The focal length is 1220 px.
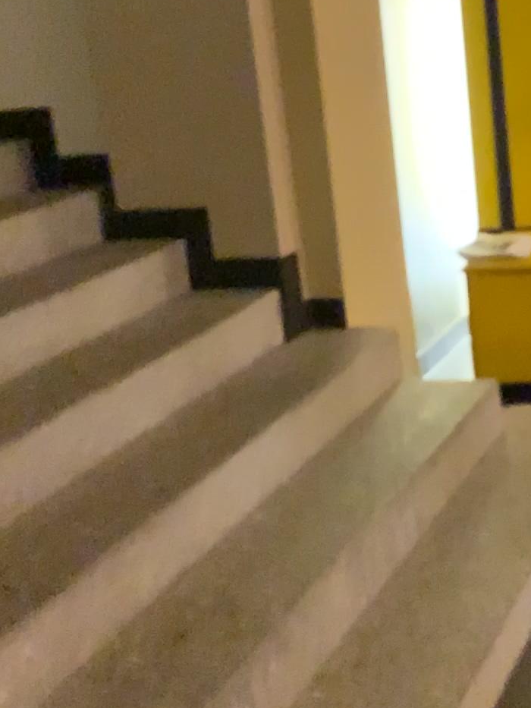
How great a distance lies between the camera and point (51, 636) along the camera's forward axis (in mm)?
2190

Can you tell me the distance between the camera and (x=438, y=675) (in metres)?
2.35

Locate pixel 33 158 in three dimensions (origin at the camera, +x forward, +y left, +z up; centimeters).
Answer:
(390, 73, 62)

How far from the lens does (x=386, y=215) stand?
393 cm

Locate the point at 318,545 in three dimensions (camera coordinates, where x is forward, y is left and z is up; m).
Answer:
(2.60, -0.11, -0.40)

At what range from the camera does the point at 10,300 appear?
3306mm

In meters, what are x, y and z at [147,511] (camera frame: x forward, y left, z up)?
(2.56, 0.24, -0.32)

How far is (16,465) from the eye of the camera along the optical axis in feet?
8.45

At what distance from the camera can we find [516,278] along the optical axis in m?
4.06

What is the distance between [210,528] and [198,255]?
4.00ft

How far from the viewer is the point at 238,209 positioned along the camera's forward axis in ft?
11.8

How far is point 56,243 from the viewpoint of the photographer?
3.61 metres

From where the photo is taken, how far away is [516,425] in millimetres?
3574
